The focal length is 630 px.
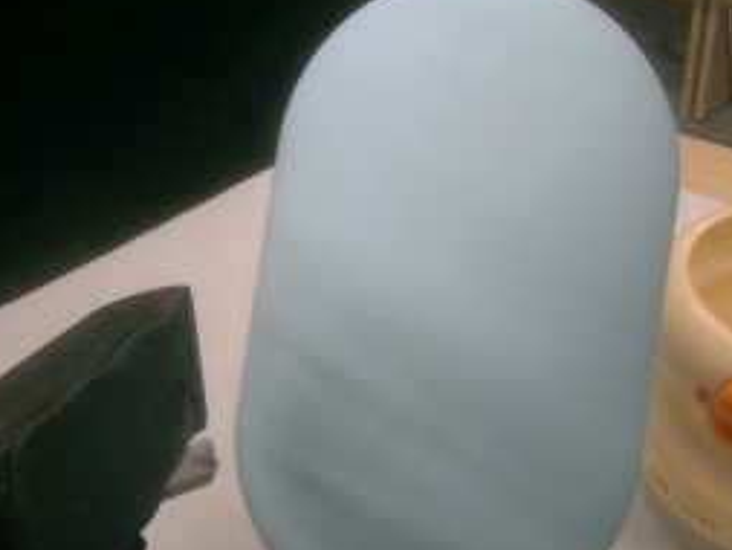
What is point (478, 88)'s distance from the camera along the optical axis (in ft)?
0.32

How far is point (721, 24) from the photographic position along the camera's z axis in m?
1.50

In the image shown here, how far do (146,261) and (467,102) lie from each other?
0.38m

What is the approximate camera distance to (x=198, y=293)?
1.334 feet

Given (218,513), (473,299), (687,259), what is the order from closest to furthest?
(473,299), (687,259), (218,513)

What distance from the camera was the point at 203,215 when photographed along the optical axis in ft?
1.55

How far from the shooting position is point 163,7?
3.522 feet

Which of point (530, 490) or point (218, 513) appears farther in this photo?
point (218, 513)

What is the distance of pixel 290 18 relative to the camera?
125.6cm

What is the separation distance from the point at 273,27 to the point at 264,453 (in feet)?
4.09

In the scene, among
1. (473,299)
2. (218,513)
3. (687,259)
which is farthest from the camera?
(218,513)

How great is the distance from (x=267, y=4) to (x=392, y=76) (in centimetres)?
121.4

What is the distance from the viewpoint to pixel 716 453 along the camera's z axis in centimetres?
19.0

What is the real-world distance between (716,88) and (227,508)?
1.78m

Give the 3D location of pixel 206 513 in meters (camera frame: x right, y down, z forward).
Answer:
(-0.067, 0.103, 0.284)

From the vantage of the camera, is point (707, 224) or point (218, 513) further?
point (218, 513)

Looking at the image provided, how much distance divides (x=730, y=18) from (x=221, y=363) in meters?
1.68

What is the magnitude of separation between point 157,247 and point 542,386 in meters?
0.40

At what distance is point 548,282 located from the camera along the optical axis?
93 millimetres

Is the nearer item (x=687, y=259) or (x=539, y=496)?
(x=539, y=496)

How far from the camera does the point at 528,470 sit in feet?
0.31

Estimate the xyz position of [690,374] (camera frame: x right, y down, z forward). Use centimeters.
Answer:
(9.8, 3.0, 18.0)

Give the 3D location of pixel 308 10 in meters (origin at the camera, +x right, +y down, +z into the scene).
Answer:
(-0.112, -0.531, 1.274)
